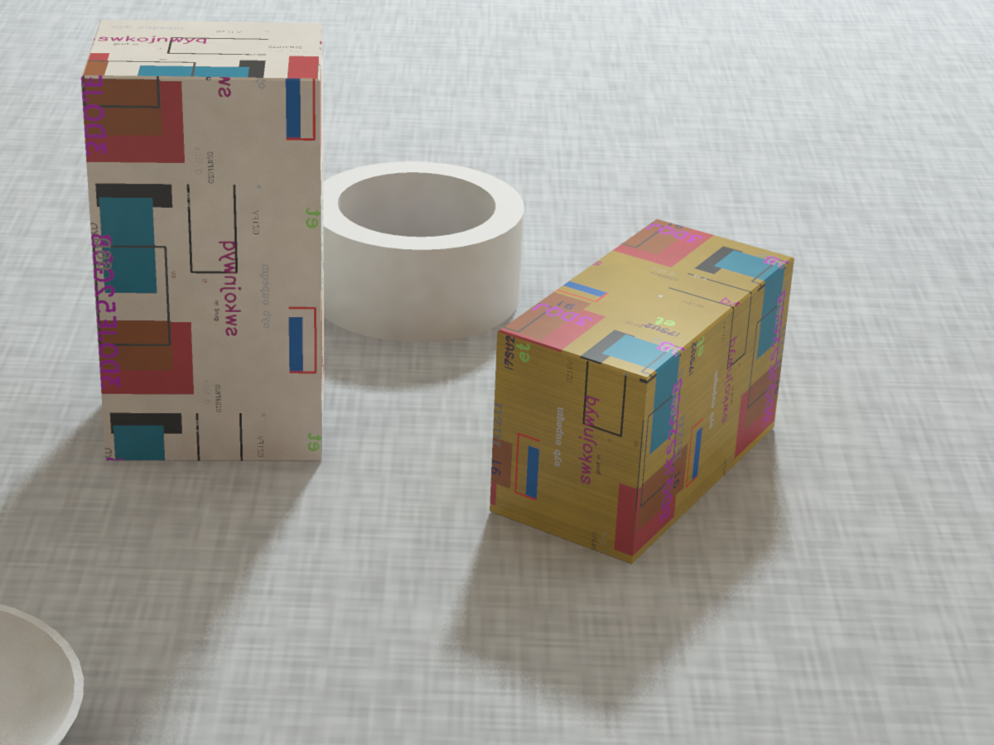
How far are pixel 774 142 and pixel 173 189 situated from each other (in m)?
0.493

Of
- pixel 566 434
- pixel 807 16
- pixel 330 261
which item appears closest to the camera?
pixel 566 434

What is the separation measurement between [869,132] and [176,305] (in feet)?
1.762

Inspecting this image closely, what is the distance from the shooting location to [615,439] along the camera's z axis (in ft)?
2.528

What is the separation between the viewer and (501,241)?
945 millimetres

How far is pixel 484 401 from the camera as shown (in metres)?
0.901

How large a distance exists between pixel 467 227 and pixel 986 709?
394mm

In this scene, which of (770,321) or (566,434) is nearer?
(566,434)

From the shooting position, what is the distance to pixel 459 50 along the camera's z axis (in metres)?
1.301

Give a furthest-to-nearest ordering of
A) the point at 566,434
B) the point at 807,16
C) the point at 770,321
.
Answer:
the point at 807,16 → the point at 770,321 → the point at 566,434

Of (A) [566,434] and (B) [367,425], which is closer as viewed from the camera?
(A) [566,434]

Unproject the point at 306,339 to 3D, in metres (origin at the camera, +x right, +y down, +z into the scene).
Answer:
(-0.078, -0.013, 0.822)

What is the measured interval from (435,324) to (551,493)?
16.9cm

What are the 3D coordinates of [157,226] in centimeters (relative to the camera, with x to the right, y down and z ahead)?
(-13.3, -5.7, 79.4)

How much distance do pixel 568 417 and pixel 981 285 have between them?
1.095ft

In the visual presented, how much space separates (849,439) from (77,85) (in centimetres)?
56.6

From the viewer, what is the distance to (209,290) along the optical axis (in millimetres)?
809

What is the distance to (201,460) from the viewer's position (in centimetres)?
84.7

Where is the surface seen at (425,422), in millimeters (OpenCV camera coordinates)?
(-31, 22, 883)

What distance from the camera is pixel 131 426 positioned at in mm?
837

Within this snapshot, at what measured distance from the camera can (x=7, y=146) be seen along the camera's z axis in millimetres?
1134

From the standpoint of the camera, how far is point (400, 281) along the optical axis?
933 mm
